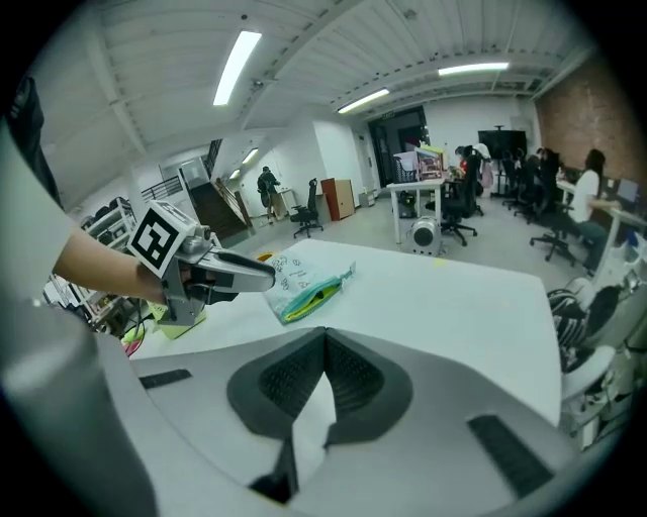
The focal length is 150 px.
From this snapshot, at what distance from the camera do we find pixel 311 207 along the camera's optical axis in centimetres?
313.1

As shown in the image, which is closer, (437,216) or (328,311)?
(328,311)

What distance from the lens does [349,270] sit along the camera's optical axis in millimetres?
345

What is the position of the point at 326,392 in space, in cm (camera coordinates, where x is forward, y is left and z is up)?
(14.7, -0.2, -16.2)

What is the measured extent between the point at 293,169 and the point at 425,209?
11.282 ft

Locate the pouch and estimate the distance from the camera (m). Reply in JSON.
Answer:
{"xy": [303, 278], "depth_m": 0.320}

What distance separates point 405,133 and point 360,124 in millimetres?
1513

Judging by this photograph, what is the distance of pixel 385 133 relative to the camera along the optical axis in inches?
167.65

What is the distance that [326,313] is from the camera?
0.865 feet

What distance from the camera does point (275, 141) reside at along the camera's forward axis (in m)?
3.770

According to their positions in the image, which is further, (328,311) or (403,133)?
(403,133)

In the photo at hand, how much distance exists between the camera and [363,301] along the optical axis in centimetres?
26.6

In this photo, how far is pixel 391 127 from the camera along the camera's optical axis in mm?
3996

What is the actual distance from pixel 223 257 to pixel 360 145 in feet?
16.562

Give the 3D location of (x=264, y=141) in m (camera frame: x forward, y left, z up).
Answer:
(4.029, 1.918, 3.656)

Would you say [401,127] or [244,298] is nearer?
[244,298]

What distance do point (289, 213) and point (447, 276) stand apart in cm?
454.8

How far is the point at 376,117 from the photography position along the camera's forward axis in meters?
3.585
